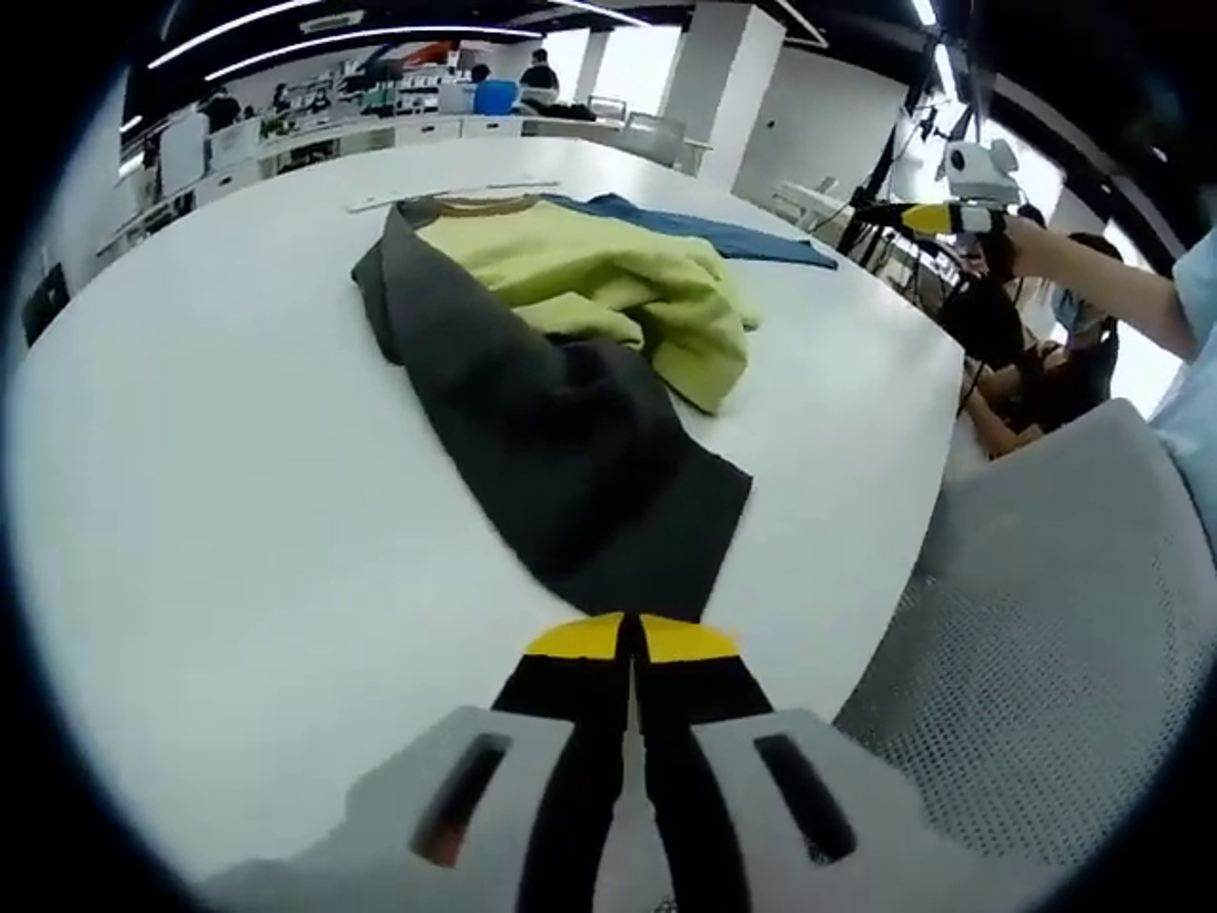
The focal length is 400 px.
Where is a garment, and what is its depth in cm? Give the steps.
Position in the image: (560, 428)
Opposite edges: (467, 482), (621, 346)
Size in the image = sqrt((621 - 467)^2 + (482 - 346)^2) = 205 px
Physical size: about 7.9 cm
Depth = focal length * physical size / size in the image = 400 * 7.9 / 205 = 15.4 cm
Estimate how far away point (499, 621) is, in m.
0.114
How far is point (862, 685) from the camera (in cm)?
11.8
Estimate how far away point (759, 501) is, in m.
0.171
